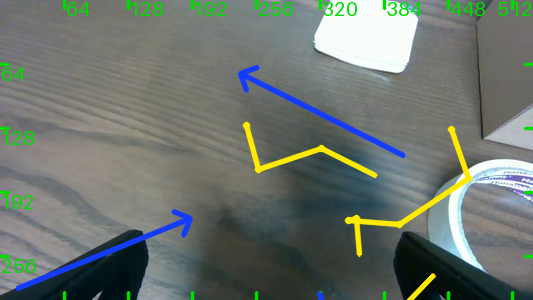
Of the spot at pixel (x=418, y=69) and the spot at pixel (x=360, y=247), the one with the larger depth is the spot at pixel (x=418, y=69).
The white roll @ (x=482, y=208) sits 0.178 meters from the camera.
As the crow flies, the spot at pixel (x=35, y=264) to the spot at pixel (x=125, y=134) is 0.099 meters.
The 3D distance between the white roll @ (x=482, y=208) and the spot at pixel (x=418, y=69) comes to 0.121 meters.
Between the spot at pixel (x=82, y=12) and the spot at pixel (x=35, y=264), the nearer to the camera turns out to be the spot at pixel (x=35, y=264).
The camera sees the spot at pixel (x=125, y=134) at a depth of 0.207 meters.
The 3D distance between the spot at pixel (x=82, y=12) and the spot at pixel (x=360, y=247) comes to 0.334 meters.
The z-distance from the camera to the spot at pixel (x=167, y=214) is 0.180 meters.
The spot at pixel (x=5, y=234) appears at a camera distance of 0.176 meters.
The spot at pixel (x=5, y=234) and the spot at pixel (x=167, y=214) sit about 0.106 meters from each other.
